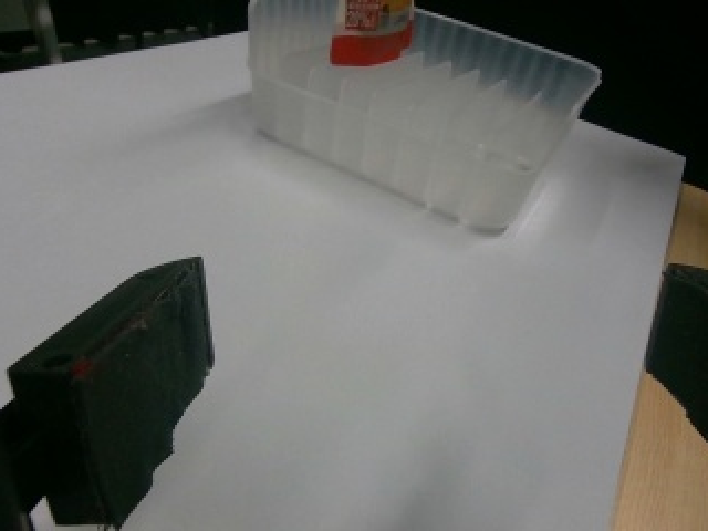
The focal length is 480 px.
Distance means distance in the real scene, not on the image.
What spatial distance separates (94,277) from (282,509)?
14.7 centimetres

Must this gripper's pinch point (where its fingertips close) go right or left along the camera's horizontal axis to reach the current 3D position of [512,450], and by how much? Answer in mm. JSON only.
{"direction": "right", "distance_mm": 49}

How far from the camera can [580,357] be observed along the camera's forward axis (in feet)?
0.79

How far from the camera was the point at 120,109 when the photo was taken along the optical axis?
379 mm

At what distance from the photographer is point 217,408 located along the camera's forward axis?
0.20 metres

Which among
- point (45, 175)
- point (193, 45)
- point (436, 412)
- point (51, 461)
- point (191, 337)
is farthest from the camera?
point (193, 45)

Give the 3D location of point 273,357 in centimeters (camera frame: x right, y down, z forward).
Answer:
(-3.6, 4.1, 21.7)

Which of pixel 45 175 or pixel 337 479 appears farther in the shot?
pixel 45 175

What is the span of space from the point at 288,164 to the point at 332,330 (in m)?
0.16

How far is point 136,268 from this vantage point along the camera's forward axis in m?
0.25

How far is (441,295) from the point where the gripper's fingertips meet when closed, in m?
0.15

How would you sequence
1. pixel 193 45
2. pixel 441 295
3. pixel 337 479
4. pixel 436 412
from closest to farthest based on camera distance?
pixel 337 479 → pixel 436 412 → pixel 441 295 → pixel 193 45

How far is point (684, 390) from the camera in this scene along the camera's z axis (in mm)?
75

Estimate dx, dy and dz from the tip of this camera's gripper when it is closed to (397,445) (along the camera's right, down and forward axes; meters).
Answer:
(0.000, 0.065, 0.079)

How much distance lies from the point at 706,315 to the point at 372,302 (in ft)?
0.62

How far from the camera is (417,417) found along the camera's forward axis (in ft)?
0.67

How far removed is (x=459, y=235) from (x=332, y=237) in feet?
0.28

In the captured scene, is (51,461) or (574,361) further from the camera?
(574,361)

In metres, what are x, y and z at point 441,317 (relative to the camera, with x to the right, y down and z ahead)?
(0.046, 0.027, 0.251)

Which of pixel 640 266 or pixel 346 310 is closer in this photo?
pixel 346 310

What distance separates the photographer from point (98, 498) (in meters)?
0.06

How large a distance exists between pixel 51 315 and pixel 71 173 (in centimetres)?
12.3

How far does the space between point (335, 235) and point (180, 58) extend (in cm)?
30.6

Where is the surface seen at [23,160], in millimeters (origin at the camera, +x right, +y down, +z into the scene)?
(-204, -65, 309)

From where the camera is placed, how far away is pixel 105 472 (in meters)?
0.07

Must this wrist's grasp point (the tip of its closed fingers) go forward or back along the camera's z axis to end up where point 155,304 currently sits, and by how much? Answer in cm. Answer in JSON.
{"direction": "back", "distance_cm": 3.6}

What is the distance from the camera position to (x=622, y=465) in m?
0.21
